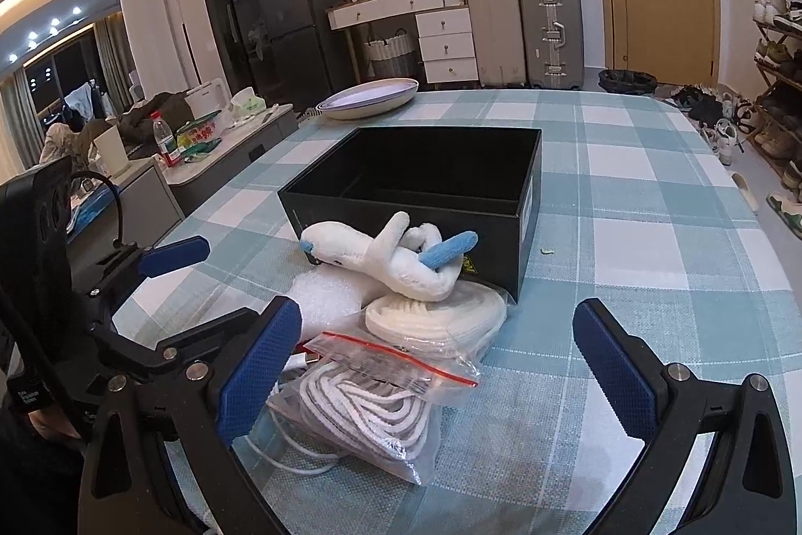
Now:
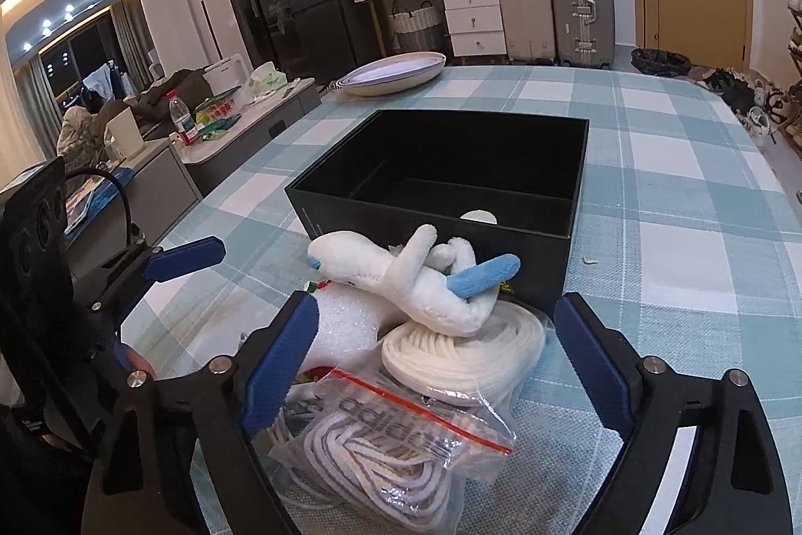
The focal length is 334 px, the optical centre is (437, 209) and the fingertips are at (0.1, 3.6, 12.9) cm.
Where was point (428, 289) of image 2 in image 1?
[403, 261]
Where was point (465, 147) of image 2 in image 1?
[434, 158]
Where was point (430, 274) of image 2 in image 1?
[405, 251]
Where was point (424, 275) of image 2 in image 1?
[400, 251]
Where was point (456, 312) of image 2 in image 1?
[427, 278]
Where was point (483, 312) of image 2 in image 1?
[449, 278]
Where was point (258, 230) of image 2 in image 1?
[247, 238]
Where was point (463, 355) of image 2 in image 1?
[434, 315]
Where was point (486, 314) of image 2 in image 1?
[452, 281]
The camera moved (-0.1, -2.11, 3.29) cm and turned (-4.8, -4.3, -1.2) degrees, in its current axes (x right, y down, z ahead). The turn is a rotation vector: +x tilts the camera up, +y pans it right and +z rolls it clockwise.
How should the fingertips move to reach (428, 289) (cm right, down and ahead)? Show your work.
In image 1: (403, 261)
Lens distortion: small
With the camera's turn undone = (403, 261) rotated by (4.8, 4.3, 1.2) degrees = (428, 232)
Shift in y = 232 - 289 = -57 px
Pixels from centre = 232 - 209 = 23 px
Depth = (focal length * move down - pixels from centre * move ahead) / shift = (334 * (-2.11) - 23 * 3.29) / (-57) = (-704.74 - 75.67) / (-57) = -780.41 / (-57) = 13.7 cm
Right of the camera = (x - centre x) * depth / focal length = (428 - 437) * 13.7 / 334 = -0.4 cm
Down from the camera = (y - centre y) * depth / focal length = (289 - 209) * 13.7 / 334 = 3.3 cm
Offset = (right, down, depth) - fingertips = (-0.4, 3.3, 13.7) - (0.1, 3.6, 12.9) = (-0.5, -0.3, 0.8) cm
Would closing now pinch that exact spot? maybe
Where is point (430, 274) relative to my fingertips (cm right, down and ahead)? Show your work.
In image 1: (405, 251)
Lens distortion: small
With the camera's turn undone = (405, 251) rotated by (4.8, 4.3, 1.2) degrees = (430, 222)
Shift in y = 222 - 274 = -52 px
Pixels from centre = 222 - 209 = 13 px
Depth = (focal length * move down - pixels from centre * move ahead) / shift = (334 * (-2.11) - 13 * 3.29) / (-52) = (-704.74 - 42.77) / (-52) = -747.51 / (-52) = 14.4 cm
Right of the camera = (x - centre x) * depth / focal length = (430 - 437) * 14.4 / 334 = -0.3 cm
Down from the camera = (y - centre y) * depth / focal length = (274 - 209) * 14.4 / 334 = 2.8 cm
Offset = (right, down, depth) - fingertips = (-0.3, 2.8, 14.4) - (0.1, 3.6, 12.9) = (-0.4, -0.8, 1.5) cm
Would closing now pinch that exact spot? no
